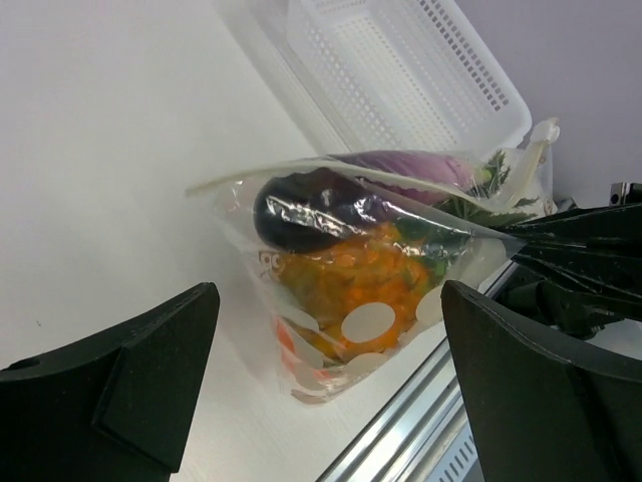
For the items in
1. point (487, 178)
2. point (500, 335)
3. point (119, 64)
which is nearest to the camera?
point (500, 335)

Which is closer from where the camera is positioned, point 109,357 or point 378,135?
point 109,357

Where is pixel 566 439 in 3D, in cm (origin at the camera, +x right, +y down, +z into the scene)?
(4.4, 3.6, 7.1)

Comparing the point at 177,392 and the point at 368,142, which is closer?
the point at 177,392

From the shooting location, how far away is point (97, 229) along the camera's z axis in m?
0.37

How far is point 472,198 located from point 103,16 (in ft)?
1.51

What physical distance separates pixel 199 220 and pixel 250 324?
12.3 centimetres

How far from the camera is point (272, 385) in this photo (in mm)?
399

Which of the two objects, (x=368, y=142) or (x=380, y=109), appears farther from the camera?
(x=368, y=142)

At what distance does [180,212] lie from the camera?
410 millimetres

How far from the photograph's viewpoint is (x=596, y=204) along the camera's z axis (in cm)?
71.0

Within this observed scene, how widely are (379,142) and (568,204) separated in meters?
0.46

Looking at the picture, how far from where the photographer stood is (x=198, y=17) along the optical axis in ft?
1.63

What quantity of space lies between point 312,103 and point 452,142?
25.1 centimetres

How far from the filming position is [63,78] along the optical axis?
1.309 feet

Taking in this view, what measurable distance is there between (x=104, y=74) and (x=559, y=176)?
2.463ft

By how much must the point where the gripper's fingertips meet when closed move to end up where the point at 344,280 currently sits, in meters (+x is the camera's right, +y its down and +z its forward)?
(0.008, 0.000, 0.043)

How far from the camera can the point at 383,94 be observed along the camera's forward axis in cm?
60.1

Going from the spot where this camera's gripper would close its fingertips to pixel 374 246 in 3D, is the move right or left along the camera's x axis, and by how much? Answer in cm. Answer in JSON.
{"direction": "right", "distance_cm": 2.3}

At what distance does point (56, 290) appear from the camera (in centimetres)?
34.1

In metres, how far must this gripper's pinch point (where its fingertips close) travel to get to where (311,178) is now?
0.06

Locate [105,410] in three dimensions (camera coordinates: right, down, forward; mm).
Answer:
(-44, 33, 77)

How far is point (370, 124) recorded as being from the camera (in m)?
0.48

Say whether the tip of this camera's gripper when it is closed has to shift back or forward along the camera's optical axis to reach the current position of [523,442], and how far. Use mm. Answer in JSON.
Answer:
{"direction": "back", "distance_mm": 62}

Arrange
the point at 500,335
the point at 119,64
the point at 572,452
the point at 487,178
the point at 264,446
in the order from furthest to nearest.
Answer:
the point at 119,64, the point at 264,446, the point at 487,178, the point at 500,335, the point at 572,452

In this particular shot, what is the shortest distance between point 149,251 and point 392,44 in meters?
0.51

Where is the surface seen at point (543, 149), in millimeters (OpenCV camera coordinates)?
(135, -57, 241)
